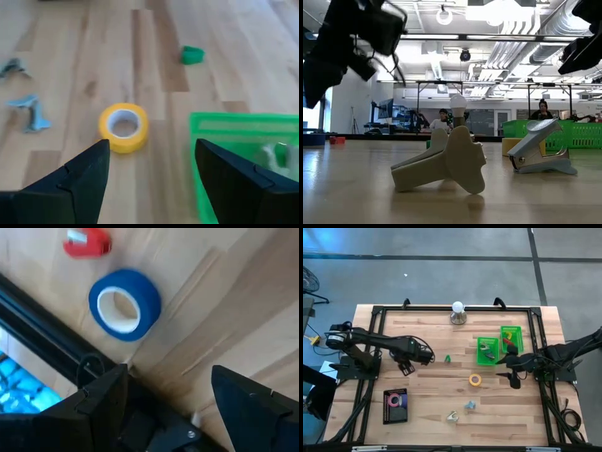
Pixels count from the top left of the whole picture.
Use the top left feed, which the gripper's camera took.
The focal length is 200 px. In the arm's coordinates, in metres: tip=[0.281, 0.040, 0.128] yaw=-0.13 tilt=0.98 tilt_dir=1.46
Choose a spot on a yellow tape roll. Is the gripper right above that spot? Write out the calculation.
Yellow tape roll: pixel (123, 127)
Spot straight below the gripper: (149, 202)
Gap right in the picture ~ -0.034 m
Gap up in the picture ~ 0.096 m
Picture right, in the arm's axes = (cos(yaw), sin(yaw)) = (cos(-0.13), sin(-0.13)) = (0.992, -0.130)
Picture up, in the arm's axes = (-sin(yaw), cos(yaw)) = (0.130, 0.992)
Move = gap right * picture right + gap up * picture up = -0.034 * (0.992, -0.130) + 0.096 * (0.130, 0.992) = (-0.021, 0.100) m
Goal = tip + move = (0.281, 0.040) + (-0.021, 0.100) = (0.260, 0.140) m
Distance to move = sqrt((-0.021)**2 + 0.100**2) = 0.102 m
Lined up (within 0.02 m)? 0.102 >= 0.02, so no
